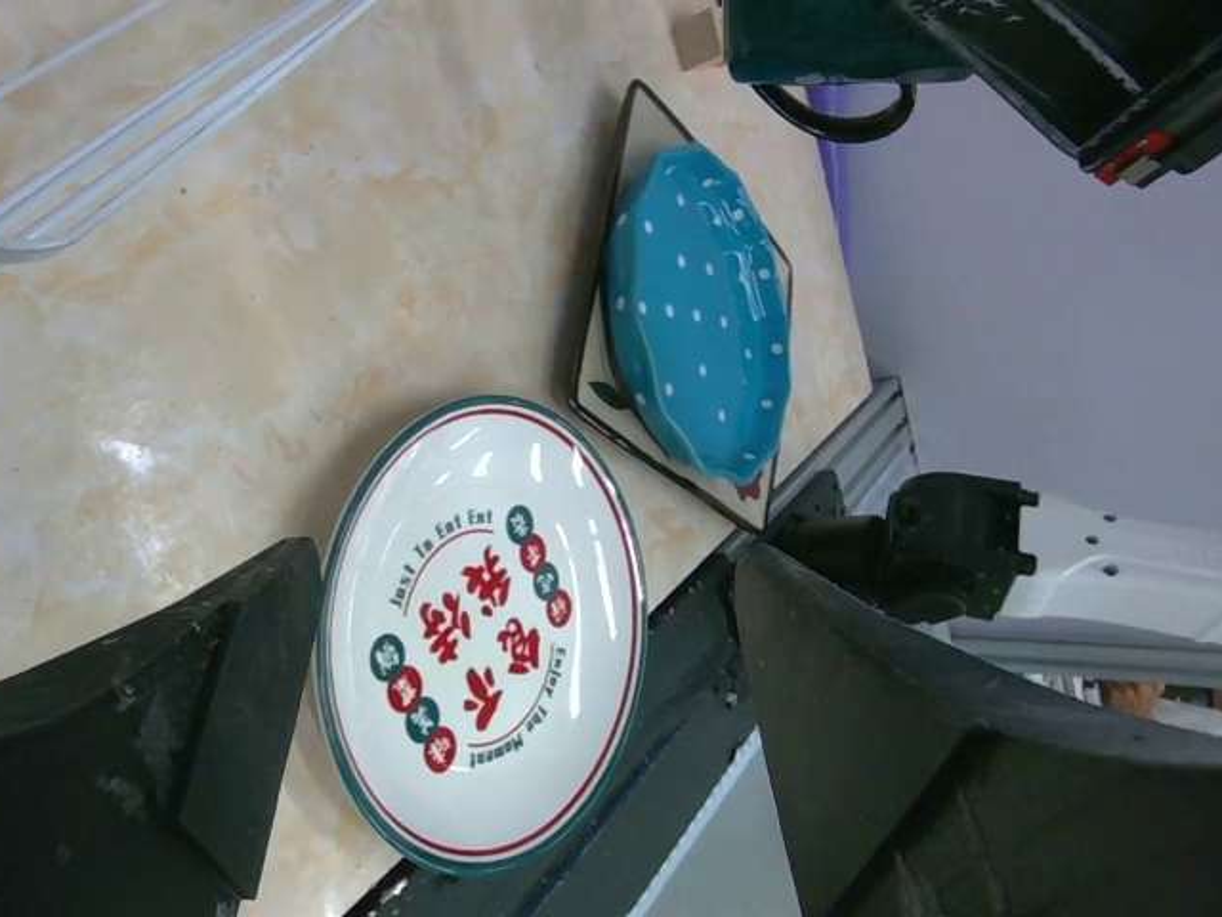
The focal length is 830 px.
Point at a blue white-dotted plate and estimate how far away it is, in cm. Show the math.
Location: (695, 272)
Endpoints: (687, 144), (706, 472)
Span in pixels = √((706 − 687)² + (472 − 144)²) = 329 px
Actual span ≈ 18.7 cm
Distance = focal length × actual span / span in pixels = 830 × 18.7 / 329 = 47.2 cm
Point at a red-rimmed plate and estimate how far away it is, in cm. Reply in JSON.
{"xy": [482, 606], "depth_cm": 36.8}
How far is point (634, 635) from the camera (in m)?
0.425
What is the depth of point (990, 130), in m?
0.689
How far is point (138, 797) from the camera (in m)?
0.081
